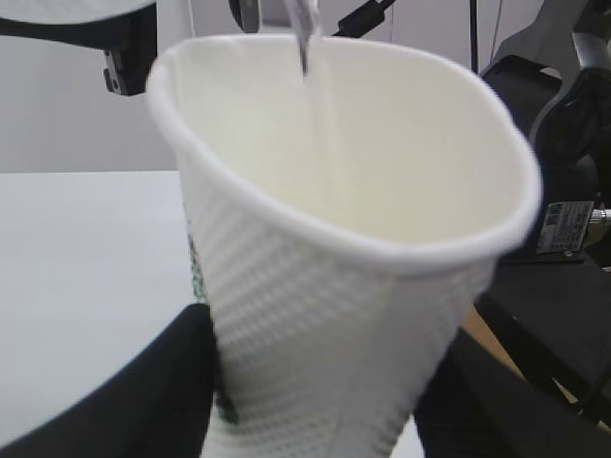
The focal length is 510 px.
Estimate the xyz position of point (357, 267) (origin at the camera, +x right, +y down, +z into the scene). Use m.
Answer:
(0.007, 0.005, 0.067)

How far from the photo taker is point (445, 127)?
4.34 inches

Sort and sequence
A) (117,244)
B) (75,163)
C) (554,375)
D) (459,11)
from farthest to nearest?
1. (459,11)
2. (75,163)
3. (117,244)
4. (554,375)

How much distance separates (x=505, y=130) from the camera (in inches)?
3.69

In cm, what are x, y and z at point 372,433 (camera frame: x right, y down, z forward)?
(1.2, 3.7, 9.5)

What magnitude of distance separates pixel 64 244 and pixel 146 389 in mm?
507

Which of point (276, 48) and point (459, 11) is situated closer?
point (276, 48)

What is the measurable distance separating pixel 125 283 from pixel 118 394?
42.1 cm

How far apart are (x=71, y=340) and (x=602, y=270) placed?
0.465 m

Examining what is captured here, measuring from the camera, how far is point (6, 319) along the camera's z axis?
0.439 m

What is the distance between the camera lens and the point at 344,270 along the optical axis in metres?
0.068

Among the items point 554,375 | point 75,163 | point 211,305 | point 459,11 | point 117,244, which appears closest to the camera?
point 211,305

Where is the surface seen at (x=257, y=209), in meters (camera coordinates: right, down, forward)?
(-0.007, -0.003, 0.070)

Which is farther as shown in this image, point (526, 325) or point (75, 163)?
point (75, 163)

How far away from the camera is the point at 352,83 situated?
12.2cm

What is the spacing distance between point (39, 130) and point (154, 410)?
0.996 meters

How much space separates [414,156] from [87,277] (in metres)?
0.441

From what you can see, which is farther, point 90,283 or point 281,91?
point 90,283

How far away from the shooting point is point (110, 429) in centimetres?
7.2

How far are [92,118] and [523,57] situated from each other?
0.856m

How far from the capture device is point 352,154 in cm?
13.0

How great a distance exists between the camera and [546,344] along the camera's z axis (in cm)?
40.3

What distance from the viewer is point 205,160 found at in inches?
2.88
